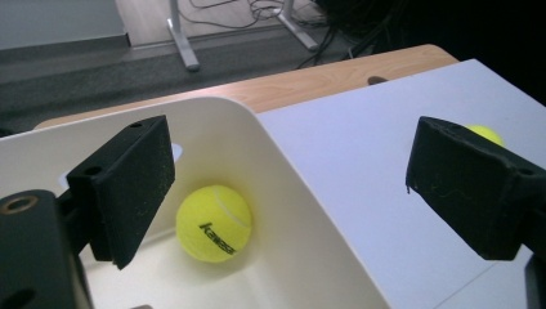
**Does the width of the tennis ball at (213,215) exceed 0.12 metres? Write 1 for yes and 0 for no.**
0

